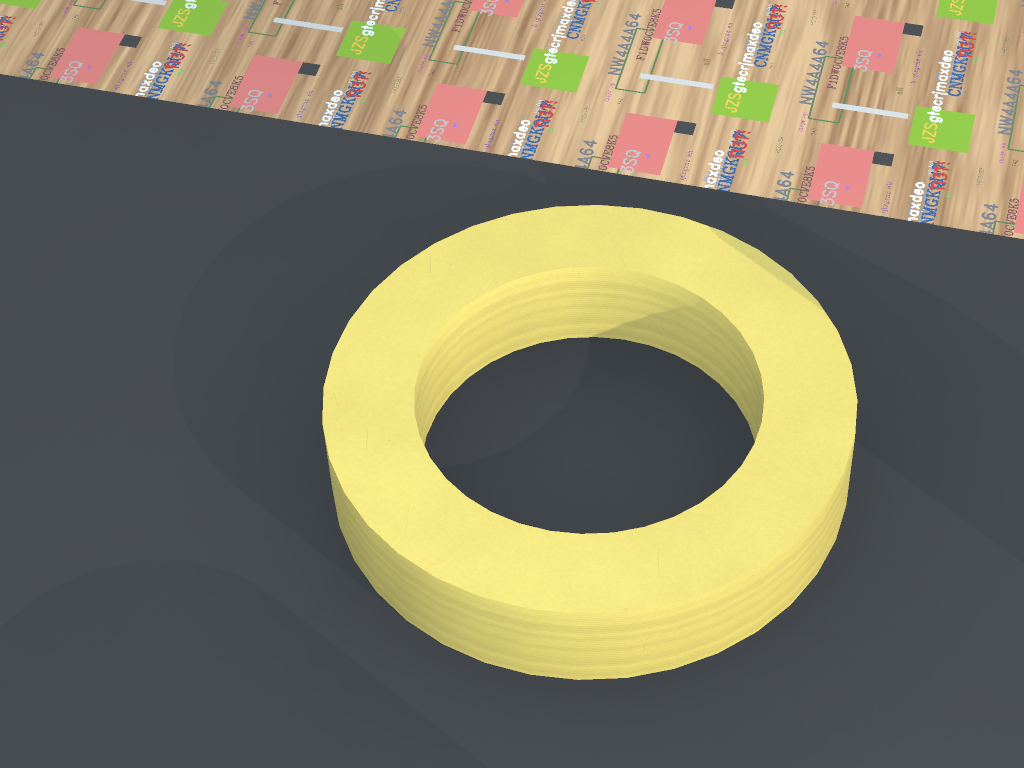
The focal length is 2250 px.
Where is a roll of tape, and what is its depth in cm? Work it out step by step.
Position in the image: (593, 579)
Edges: (325, 442), (853, 442)
Size in the image = 853 - 325 = 528 px
Real size ≈ 11.3 cm
Distance from the camera = focal length * real size / size in the image = 2250 * 11.3 / 528 = 48.2 cm
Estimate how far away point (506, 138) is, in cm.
171.8
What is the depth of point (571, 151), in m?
1.706
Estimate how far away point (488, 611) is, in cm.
45.8
